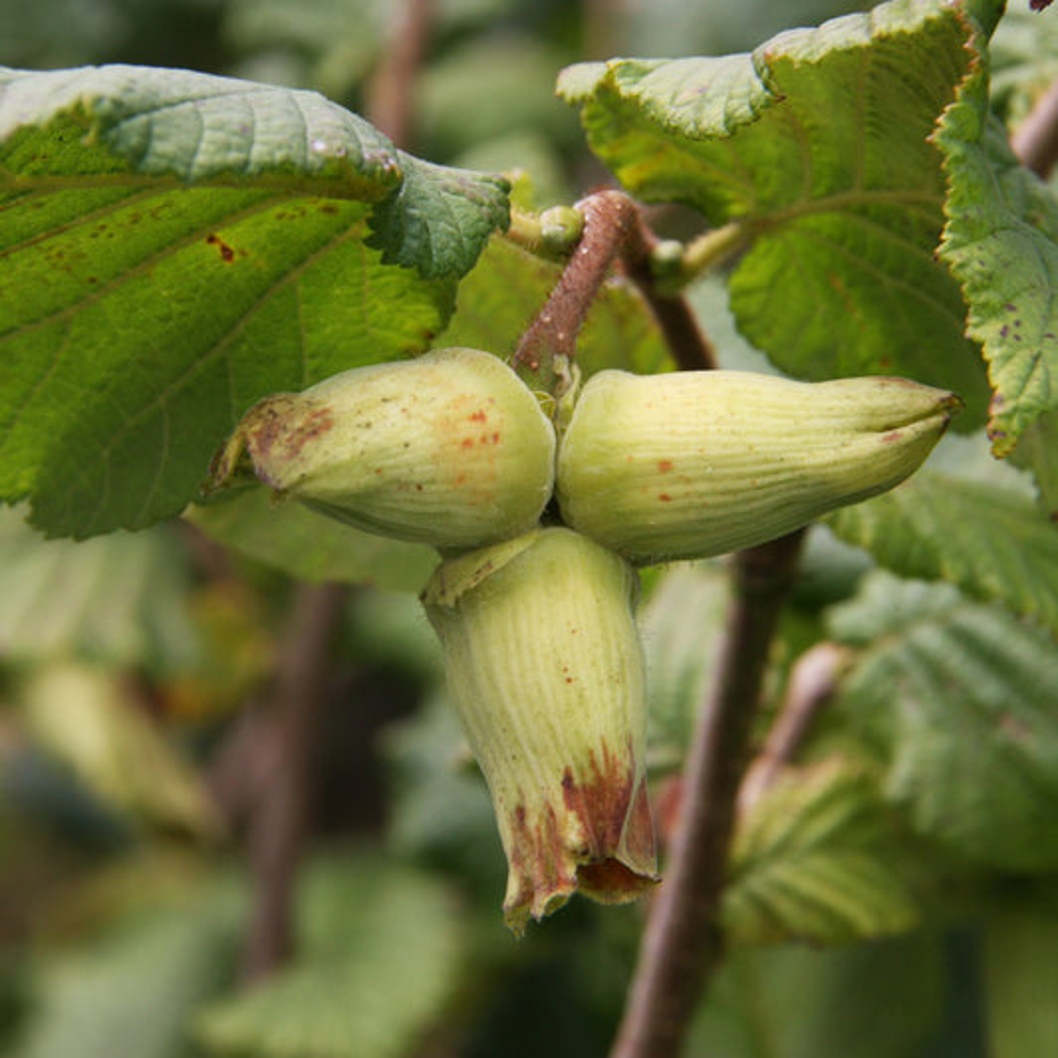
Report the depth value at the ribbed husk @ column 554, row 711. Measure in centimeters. 23.0cm
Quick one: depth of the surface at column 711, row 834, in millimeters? 322mm
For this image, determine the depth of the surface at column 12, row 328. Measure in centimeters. 26.1cm
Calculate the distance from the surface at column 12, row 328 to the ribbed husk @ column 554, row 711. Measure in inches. 3.2in
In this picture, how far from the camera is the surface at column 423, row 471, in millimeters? 229mm
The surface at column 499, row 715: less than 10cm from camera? Nope
